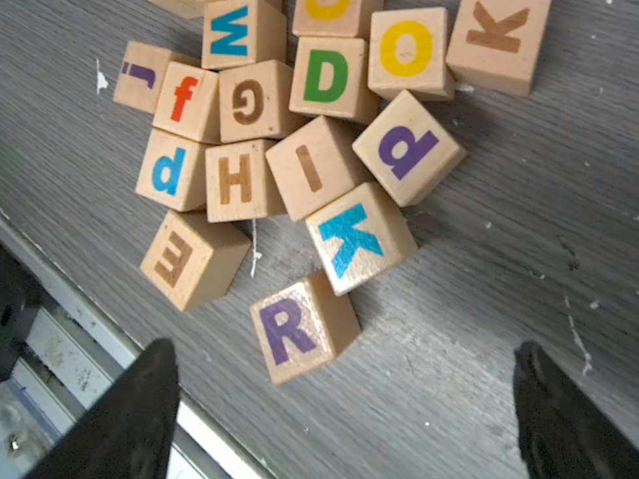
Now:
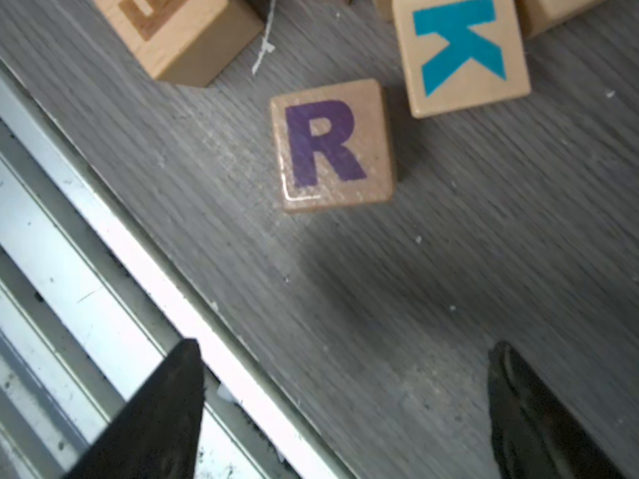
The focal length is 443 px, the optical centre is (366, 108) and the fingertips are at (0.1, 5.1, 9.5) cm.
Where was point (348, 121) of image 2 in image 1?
[296, 311]
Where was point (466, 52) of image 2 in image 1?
[356, 244]
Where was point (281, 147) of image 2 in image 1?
[262, 340]
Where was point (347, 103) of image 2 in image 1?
[293, 299]
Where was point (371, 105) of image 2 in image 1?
[307, 296]
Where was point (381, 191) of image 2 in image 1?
[326, 354]
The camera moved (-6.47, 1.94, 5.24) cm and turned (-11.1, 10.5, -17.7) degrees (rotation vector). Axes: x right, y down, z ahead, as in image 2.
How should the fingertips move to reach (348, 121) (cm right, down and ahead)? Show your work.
In image 1: (296, 311)
Lens distortion: small
With the camera's turn undone = (296, 311) rotated by (11.1, -10.5, 17.7) degrees = (171, 182)
Parallax in x = 171 - 348 = -177 px
Pixels from centre = 171 - 366 = -195 px
Depth = (focal length * move right - pixels from centre * move ahead) / parallax = (443 * (-6.47) - (-195) * 5.24) / (-177) = (-2866.21 - (-1021.8)) / (-177) = -1844.41 / (-177) = 10.4 cm
Right of the camera = (x - centre x) * depth / focal length = (348 - 366) * 10.4 / 443 = -0.4 cm
Down from the camera = (y - centre y) * depth / focal length = (121 - 108) * 10.4 / 443 = 0.3 cm
From the fingertips = (right, down, depth) - fingertips = (-0.4, 0.3, 10.4) - (0.1, 5.1, 9.5) = (-0.5, -4.8, 0.9) cm
Between the fingers? no
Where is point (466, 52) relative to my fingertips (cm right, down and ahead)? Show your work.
In image 1: (356, 244)
Lens distortion: small
With the camera's turn undone = (356, 244) rotated by (11.1, -10.5, 17.7) degrees = (249, 136)
Parallax in x = 249 - 466 = -217 px
Pixels from centre = 249 - 366 = -117 px
Depth = (focal length * move right - pixels from centre * move ahead) / parallax = (443 * (-6.47) - (-117) * 5.24) / (-217) = (-2866.21 - (-613.08)) / (-217) = -2253.13 / (-217) = 10.4 cm
Right of the camera = (x - centre x) * depth / focal length = (466 - 366) * 10.4 / 443 = 2.3 cm
Down from the camera = (y - centre y) * depth / focal length = (52 - 108) * 10.4 / 443 = -1.3 cm
From the fingertips = (right, down, depth) - fingertips = (2.3, -1.3, 10.4) - (0.1, 5.1, 9.5) = (2.2, -6.4, 0.9) cm
Between the fingers? no
